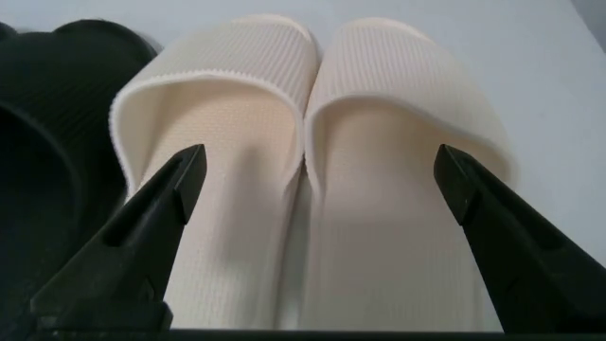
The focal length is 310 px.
Q: Report the depth value at the spot at <300, 266>. Give it in cm. No need to be exact. Just the number.
A: 18
Q: Tell me the distance from the viewpoint to the spot at <77, 26>. Give it in cm. No need to be exact. Just the number.
A: 21
Q: Between the spot at <295, 263> and the spot at <300, 232>, what's the distance? Give it in cm. No need to be exact. Just the number.
A: 2
Q: If you stretched a string from the spot at <300, 266> straight to the spot at <77, 26>, how long would it be? Give it in cm. No need to be exact. Just the number.
A: 22
Q: Find the real distance, not the image one, between the spot at <92, 27> and the spot at <288, 235>. Give it in cm. No need to be exact. Just the number.
A: 19
